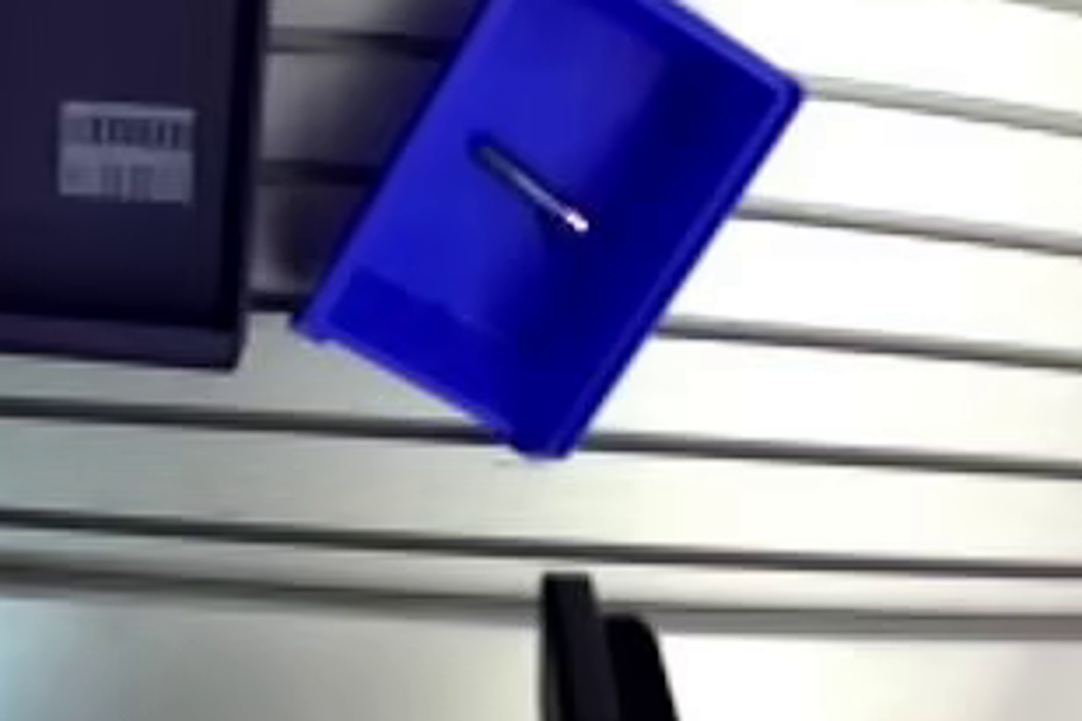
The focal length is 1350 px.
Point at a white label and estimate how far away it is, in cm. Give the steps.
Location: (124, 162)
Edge pixels: (123, 201), (128, 107)
Size in the image = √((128 − 123)² + (201 − 107)²) = 94 px
Actual size ≈ 3.5 cm
Distance = focal length × actual size ÷ size in the image = 1350 × 3.5 ÷ 94 = 50.3 cm
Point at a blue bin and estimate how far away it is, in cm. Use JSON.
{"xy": [604, 110], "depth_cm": 48.4}
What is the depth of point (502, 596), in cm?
56.2
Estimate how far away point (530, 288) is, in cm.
51.0
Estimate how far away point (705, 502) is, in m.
0.547
